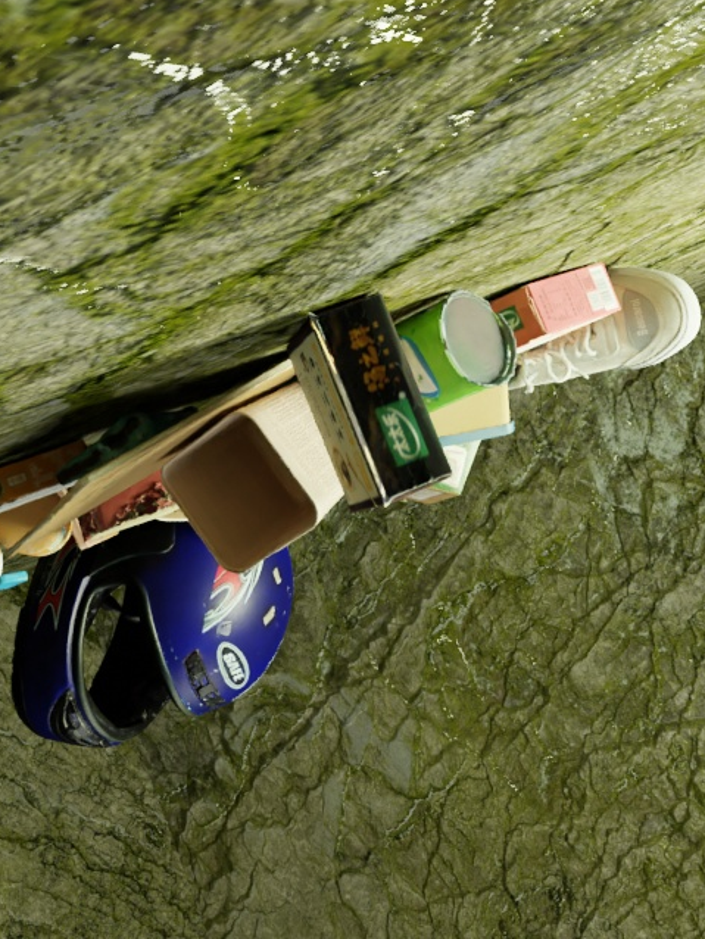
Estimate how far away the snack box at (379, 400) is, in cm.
77.8
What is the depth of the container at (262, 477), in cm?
91.5
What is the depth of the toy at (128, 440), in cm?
89.2
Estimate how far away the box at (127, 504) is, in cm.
107.5
